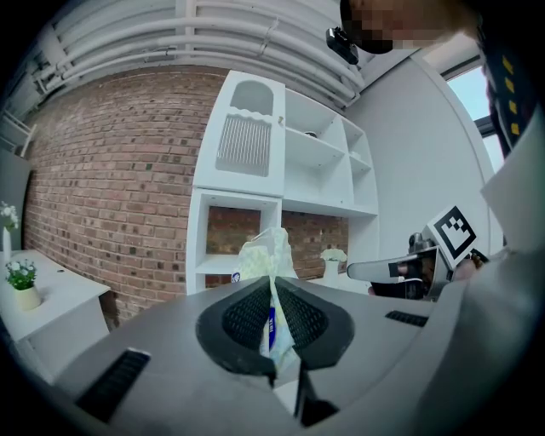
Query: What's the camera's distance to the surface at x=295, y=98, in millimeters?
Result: 582 millimeters
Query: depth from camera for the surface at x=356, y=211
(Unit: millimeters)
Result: 626 millimeters
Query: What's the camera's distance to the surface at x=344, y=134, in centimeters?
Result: 65.8 centimeters
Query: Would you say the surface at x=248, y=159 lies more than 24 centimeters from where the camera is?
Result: Yes
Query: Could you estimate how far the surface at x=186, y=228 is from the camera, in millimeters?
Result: 595 millimeters
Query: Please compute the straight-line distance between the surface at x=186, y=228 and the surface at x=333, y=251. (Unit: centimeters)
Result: 78.6 centimeters
